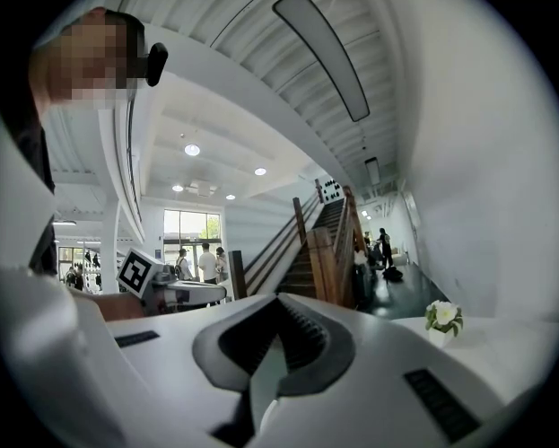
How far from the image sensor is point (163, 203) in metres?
5.794

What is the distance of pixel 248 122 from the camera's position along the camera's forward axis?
13.028 ft

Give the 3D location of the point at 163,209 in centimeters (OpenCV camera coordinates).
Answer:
(-603.6, -78.1, 579.5)

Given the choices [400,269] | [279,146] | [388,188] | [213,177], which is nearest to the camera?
[400,269]

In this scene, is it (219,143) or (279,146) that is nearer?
(219,143)

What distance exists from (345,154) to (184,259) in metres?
4.259

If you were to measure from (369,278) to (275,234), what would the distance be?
1993mm

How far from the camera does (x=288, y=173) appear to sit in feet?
21.711

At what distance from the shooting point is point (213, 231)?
7.537 meters

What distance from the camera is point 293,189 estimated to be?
13.336 feet

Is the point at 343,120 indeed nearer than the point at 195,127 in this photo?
Yes

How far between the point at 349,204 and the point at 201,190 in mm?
6713

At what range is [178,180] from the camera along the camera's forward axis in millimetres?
5538

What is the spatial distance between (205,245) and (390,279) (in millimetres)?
4606

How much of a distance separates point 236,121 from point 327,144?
3.690 meters

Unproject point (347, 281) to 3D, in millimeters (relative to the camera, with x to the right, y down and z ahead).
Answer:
(871, 732, 1532)

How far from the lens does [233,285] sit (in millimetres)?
1796

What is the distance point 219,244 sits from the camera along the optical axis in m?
7.495

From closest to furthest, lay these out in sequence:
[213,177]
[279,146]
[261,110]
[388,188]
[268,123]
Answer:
[261,110]
[268,123]
[388,188]
[279,146]
[213,177]

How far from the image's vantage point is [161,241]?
528.8 cm

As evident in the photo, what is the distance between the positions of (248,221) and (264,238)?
1.477 ft

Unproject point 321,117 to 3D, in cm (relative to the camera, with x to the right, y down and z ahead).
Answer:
(51.2, -131.6, 137.3)
